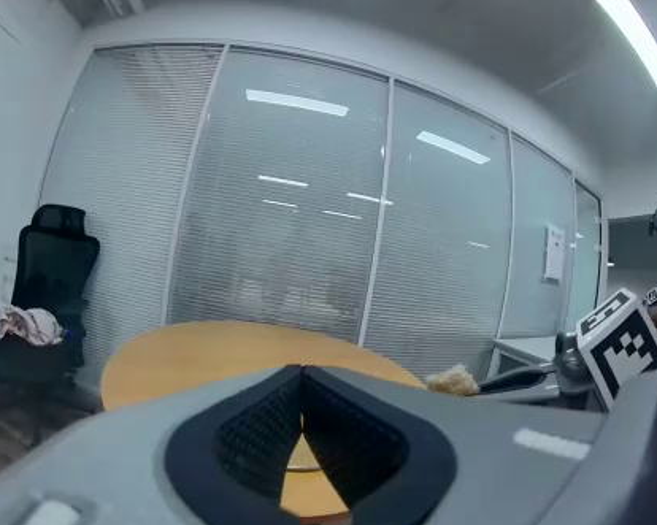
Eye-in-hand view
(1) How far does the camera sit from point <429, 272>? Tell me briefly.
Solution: Close to 4.8 feet.
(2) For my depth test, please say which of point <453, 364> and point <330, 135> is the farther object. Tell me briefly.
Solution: That would be point <453, 364>.
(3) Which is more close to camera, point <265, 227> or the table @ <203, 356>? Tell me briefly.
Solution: Going with the table @ <203, 356>.
